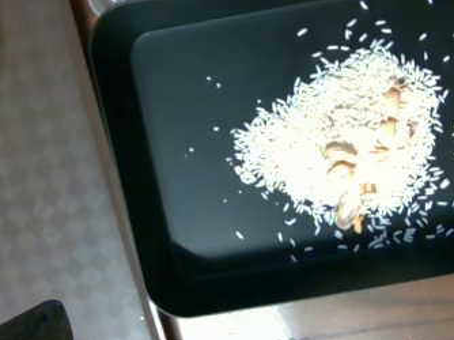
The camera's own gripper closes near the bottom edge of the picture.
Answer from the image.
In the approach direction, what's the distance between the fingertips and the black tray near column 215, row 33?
22.1 centimetres
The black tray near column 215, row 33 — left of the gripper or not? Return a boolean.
True
